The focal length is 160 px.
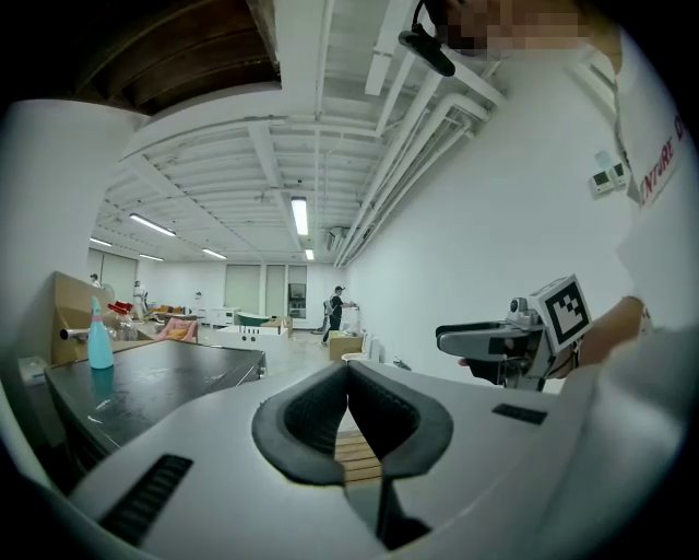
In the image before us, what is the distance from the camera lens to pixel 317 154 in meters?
1.283

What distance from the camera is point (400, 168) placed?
1.322m

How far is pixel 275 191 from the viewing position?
72.78 inches

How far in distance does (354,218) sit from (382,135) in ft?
6.076

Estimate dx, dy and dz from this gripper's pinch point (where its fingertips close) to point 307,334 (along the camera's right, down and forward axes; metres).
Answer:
(-1.180, 1.583, 4.728)

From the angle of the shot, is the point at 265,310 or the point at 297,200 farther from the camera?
the point at 265,310

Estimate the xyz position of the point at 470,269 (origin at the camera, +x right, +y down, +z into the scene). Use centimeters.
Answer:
(92.1, -8.1, 105.5)

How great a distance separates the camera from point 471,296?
3.429 feet

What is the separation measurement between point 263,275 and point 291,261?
2.965ft

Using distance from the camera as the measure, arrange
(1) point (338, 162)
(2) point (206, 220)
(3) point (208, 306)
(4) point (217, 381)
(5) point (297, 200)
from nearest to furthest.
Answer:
(4) point (217, 381) < (1) point (338, 162) < (5) point (297, 200) < (2) point (206, 220) < (3) point (208, 306)

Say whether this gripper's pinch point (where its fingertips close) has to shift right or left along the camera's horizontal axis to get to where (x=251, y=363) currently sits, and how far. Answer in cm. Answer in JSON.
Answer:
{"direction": "left", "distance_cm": 32.9}

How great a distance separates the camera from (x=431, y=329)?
4.826 feet

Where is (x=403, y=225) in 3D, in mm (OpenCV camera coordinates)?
(747, -710, 2017)

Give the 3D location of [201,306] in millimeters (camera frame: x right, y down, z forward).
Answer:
(-4343, 790, 4012)

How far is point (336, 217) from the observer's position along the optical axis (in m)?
3.061

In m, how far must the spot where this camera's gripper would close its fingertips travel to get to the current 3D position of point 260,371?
0.576

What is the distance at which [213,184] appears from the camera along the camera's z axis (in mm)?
1758

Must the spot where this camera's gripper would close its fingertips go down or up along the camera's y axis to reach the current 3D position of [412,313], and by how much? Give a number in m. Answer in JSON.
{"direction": "down", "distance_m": 0.328}

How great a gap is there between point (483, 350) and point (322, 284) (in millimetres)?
4820

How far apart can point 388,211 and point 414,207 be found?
1.254 feet

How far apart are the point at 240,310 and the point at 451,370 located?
5.232 metres

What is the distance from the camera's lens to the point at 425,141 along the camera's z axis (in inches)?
39.60

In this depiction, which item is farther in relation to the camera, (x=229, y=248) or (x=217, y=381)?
(x=229, y=248)

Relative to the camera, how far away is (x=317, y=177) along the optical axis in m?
1.615

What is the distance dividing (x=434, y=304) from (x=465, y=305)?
38.0cm

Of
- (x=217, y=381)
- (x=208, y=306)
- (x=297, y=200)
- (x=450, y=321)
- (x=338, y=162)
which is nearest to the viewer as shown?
(x=217, y=381)

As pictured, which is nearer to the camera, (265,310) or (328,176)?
(328,176)
